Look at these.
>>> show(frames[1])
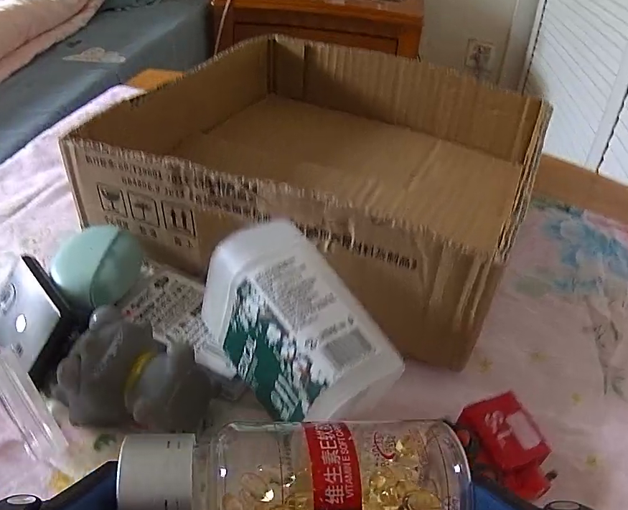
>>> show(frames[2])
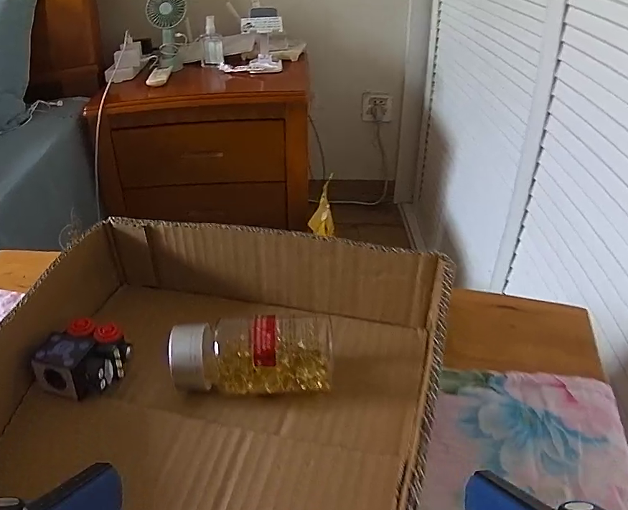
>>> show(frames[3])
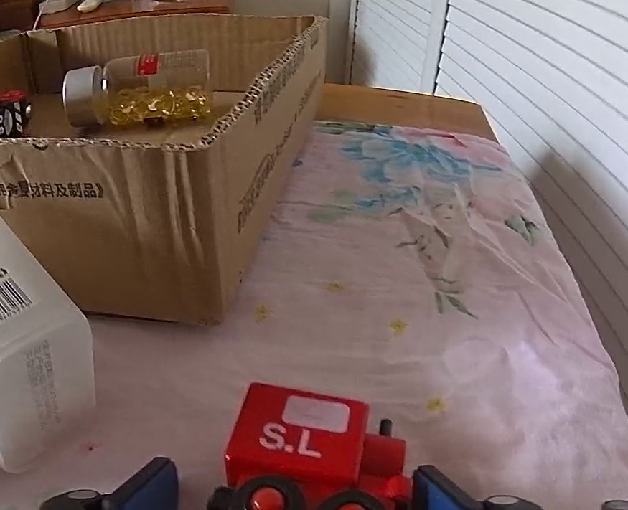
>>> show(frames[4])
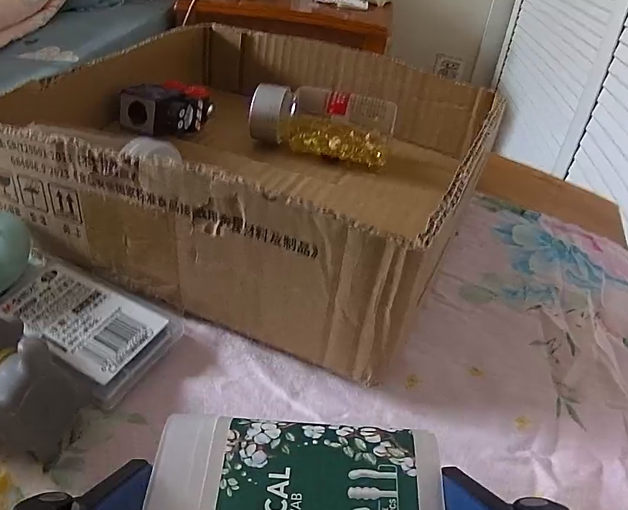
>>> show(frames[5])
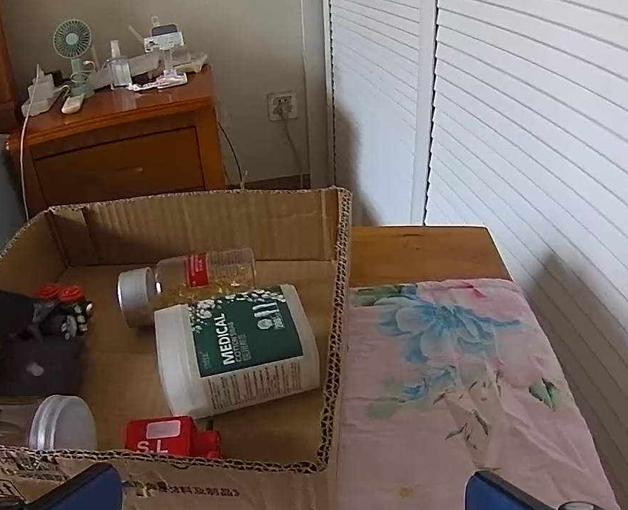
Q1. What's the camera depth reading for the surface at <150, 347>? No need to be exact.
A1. ~34 cm

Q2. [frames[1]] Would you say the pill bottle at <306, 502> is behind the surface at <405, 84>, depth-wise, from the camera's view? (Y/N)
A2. N

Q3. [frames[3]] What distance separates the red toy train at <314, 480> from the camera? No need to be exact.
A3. ~12 cm

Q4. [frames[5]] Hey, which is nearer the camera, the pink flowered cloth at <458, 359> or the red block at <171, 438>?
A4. The red block

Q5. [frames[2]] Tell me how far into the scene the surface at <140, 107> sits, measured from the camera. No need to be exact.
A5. ~105 cm

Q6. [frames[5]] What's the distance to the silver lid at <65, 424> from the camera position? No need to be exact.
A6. ~24 cm

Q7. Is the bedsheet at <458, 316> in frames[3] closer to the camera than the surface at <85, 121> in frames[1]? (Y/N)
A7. Y

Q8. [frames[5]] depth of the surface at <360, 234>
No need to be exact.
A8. ~48 cm

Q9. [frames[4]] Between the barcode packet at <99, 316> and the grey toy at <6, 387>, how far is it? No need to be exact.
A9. ~7 cm

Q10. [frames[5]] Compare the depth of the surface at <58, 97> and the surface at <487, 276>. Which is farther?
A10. The surface at <58, 97>

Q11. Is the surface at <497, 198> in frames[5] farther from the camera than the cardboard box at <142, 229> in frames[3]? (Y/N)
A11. Y

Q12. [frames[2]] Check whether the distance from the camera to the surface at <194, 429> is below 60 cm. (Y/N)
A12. Y

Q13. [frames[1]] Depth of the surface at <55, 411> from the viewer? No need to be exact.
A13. ~23 cm

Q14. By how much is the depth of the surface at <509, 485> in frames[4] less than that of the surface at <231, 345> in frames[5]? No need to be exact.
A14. 8 cm

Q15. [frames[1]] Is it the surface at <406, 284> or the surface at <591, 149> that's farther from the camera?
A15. The surface at <591, 149>

